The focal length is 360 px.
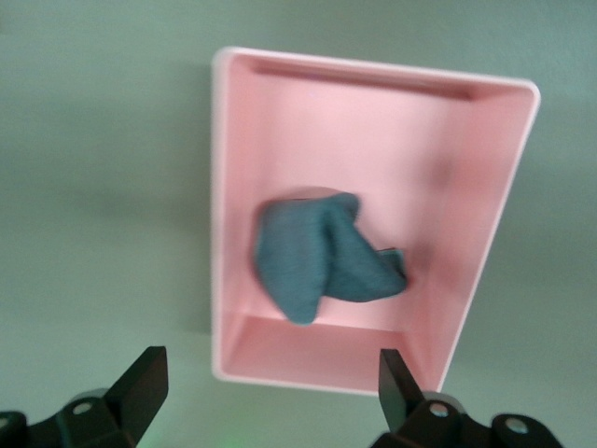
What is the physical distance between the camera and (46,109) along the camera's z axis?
0.38 metres

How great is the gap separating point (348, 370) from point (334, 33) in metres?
0.36

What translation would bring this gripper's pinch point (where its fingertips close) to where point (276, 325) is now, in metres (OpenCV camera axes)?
(-0.021, 0.069, 0.303)

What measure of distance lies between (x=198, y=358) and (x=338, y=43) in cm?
43.3

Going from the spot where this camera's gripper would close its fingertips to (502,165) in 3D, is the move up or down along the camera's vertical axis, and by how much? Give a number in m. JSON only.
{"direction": "up", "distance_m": 0.110}

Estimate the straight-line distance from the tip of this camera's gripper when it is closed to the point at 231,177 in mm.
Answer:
209

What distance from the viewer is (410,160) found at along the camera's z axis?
1.270 feet

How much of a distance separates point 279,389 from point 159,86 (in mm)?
425

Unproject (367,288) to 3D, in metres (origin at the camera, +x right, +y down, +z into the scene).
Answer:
(0.078, 0.075, 0.425)

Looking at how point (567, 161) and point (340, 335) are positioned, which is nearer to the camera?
point (567, 161)

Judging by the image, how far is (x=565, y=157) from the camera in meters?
0.38

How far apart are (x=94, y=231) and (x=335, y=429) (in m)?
0.44

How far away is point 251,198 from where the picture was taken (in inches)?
16.19

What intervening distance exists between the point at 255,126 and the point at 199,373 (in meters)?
0.36

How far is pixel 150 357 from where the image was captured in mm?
136

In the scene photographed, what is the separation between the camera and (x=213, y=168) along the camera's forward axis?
399 millimetres

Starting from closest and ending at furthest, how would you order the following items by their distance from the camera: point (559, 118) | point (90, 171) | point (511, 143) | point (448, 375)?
point (511, 143), point (559, 118), point (90, 171), point (448, 375)

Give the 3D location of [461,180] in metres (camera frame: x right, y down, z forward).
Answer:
(0.164, -0.046, 0.368)

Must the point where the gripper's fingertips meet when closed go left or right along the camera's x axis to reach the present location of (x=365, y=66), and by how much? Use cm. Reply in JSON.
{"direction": "right", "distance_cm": 5.8}

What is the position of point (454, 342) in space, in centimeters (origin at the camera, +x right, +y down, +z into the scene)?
(15.1, 11.4, 35.2)

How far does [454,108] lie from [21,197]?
49.3 centimetres

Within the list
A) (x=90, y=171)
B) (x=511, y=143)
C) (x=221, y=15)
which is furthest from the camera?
(x=90, y=171)

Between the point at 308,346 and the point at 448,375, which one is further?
the point at 448,375

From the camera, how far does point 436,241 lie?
1.359ft

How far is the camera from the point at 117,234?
0.43 m

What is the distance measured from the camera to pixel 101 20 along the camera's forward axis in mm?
345

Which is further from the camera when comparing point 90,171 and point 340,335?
point 340,335
